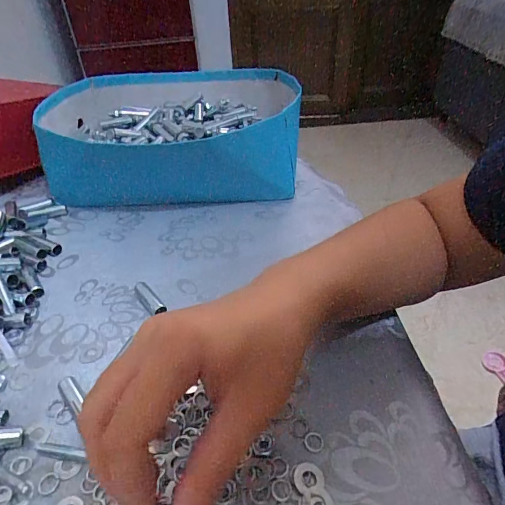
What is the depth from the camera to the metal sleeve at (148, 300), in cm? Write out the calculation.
Opposite edges: (136, 283), (160, 313)
Actual span parallel to the image plane ≈ 3.2 cm
Apparent span = √((160 - 136)² + (313 - 283)²) = 38 px
Focal length ≈ 390 px
Depth = focal length × actual span / apparent span = 390 × 3.2 / 38 = 32.8 cm
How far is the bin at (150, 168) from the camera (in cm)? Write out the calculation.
Opposite edges: (37, 141), (299, 131)
Actual span parallel to the image plane ≈ 33.5 cm
Apparent span = √((299 - 37)² + (141 - 131)²) = 262 px
Depth = focal length × actual span / apparent span = 390 × 33.5 / 262 = 49.9 cm
